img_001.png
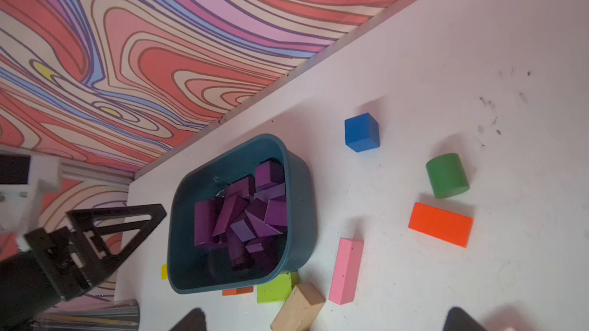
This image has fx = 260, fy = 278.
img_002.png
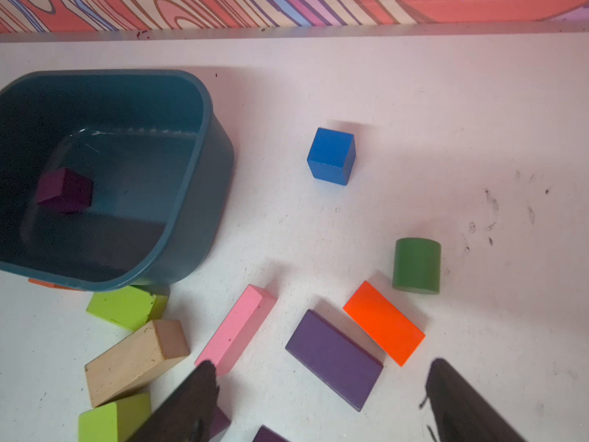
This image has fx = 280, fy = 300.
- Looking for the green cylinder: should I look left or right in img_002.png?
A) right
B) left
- A
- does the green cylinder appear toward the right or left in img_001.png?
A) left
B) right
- B
